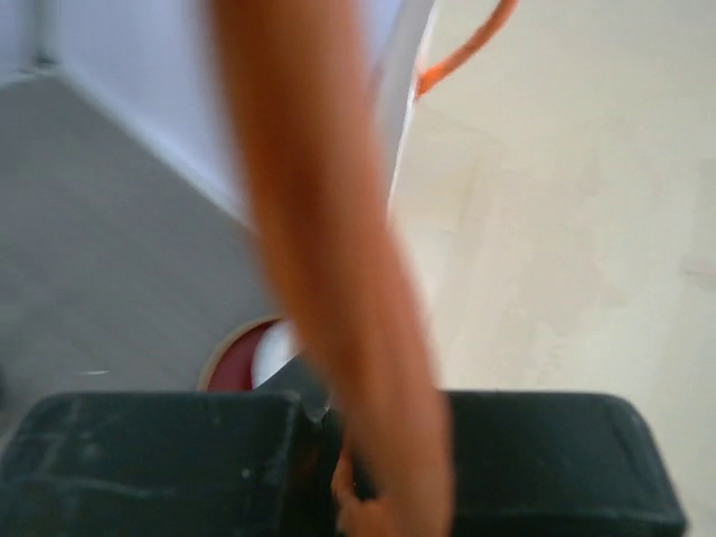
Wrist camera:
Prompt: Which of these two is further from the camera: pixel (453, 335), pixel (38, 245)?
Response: pixel (453, 335)

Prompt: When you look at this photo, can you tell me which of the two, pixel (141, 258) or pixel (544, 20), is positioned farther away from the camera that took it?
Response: pixel (141, 258)

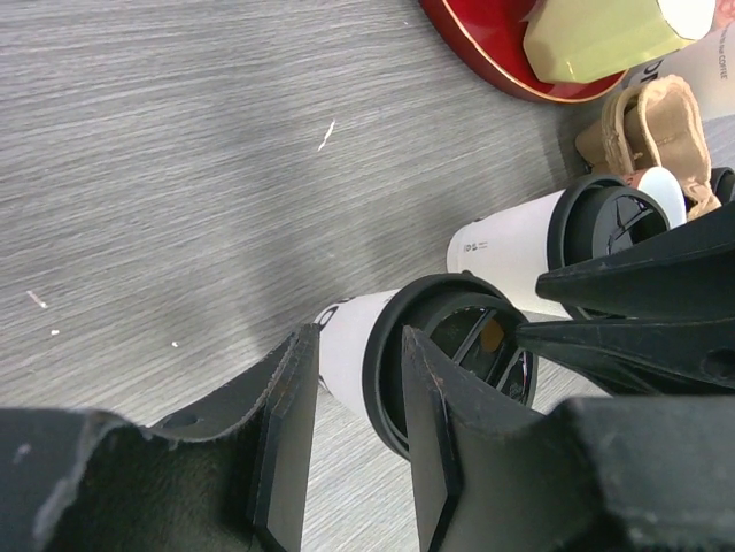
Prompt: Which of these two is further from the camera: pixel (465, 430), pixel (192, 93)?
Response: pixel (192, 93)

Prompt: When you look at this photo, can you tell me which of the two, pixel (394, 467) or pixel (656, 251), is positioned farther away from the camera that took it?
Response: pixel (394, 467)

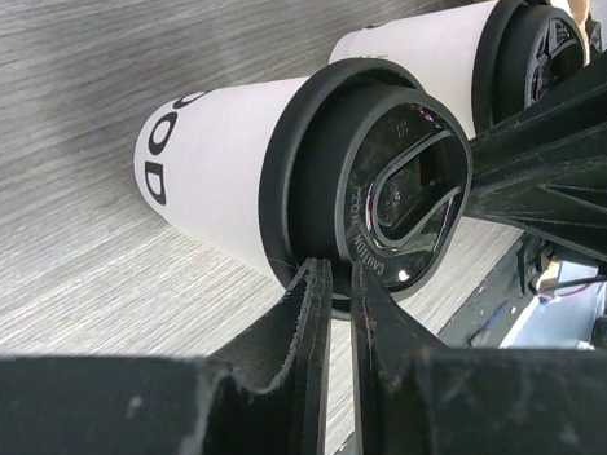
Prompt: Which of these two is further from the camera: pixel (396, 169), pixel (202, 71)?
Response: pixel (202, 71)

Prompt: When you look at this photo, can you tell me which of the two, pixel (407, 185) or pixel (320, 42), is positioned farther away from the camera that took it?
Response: pixel (320, 42)

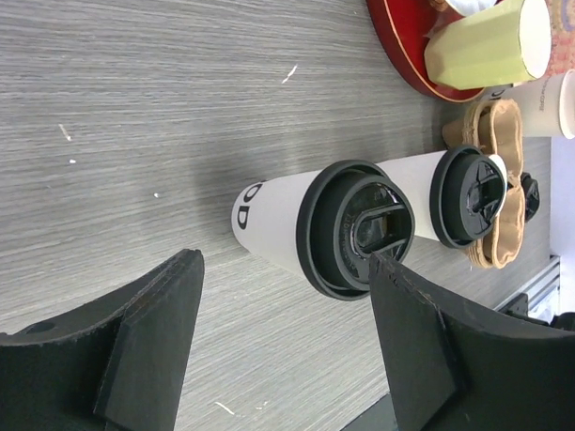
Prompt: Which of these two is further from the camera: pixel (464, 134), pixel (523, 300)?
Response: pixel (523, 300)

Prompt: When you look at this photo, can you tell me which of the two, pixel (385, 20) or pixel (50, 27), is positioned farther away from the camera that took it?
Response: pixel (385, 20)

